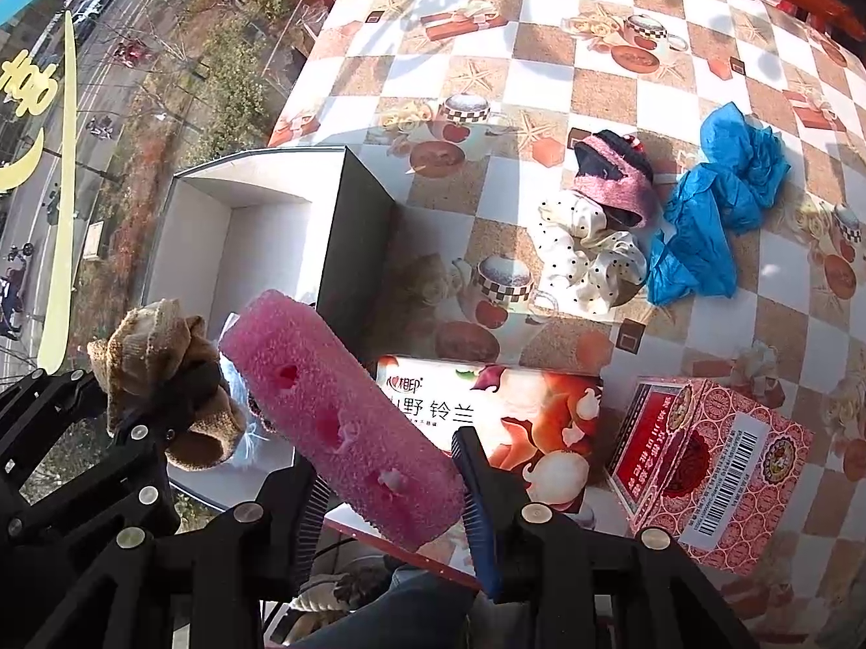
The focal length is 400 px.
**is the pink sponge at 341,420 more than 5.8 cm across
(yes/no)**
No

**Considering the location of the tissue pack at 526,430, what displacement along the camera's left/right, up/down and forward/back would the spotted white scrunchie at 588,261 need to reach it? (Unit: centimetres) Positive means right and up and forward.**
(-6, -11, -3)

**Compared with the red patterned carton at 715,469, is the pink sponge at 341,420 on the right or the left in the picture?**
left

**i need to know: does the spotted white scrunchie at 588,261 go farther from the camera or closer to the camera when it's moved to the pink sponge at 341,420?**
closer

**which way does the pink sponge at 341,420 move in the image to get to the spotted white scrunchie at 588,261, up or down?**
up

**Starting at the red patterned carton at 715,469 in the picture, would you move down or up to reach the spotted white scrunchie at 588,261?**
up

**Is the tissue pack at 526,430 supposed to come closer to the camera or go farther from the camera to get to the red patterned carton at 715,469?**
closer

